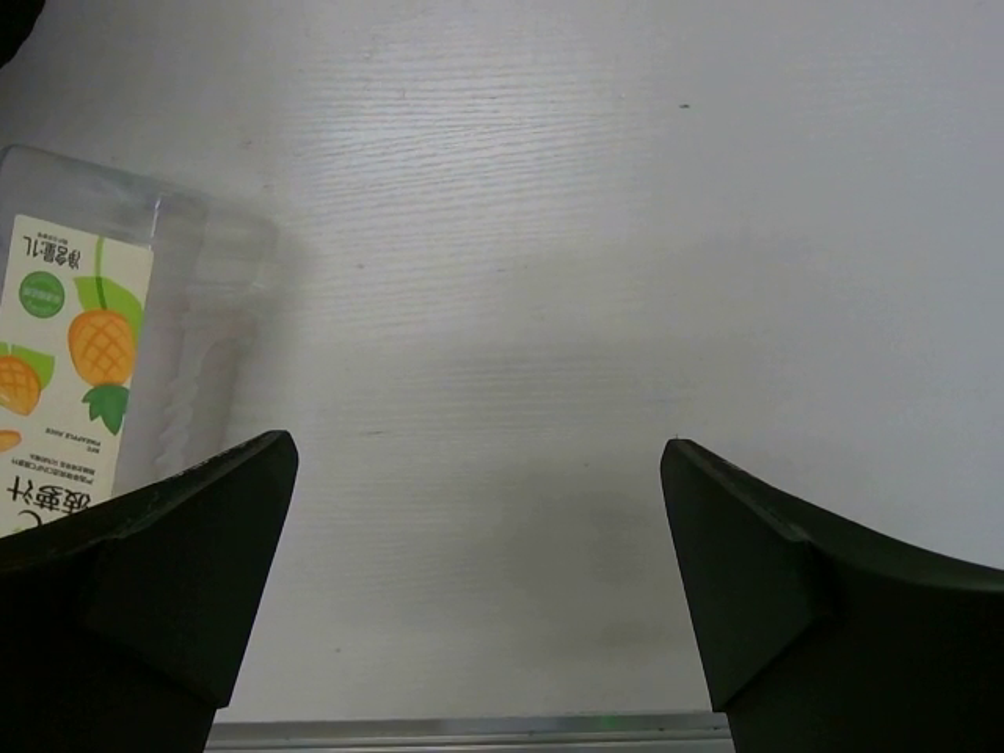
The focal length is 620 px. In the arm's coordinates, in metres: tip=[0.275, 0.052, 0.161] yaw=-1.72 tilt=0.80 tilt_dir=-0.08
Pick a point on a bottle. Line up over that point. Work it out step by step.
Bottle: at (134, 275)
Where the gripper would land: (510, 392)
Offset right in the picture ~ -0.128 m
Offset up in the picture ~ 0.047 m
Picture right, in the arm's axes = (cos(yaw), sin(yaw)) = (cos(-1.72), sin(-1.72)) = (-0.149, -0.989)
Picture up, in the arm's axes = (-sin(yaw), cos(yaw)) = (0.989, -0.149)
Move = offset right * picture right + offset up * picture up = -0.128 * (-0.149, -0.989) + 0.047 * (0.989, -0.149) = (0.066, 0.120) m
Goal = tip + move = (0.275, 0.052) + (0.066, 0.120) = (0.341, 0.172) m
Distance to move = sqrt(0.066**2 + 0.120**2) = 0.137 m
Lined up to begin with (within 0.02 m)? 0.137 >= 0.02, so no
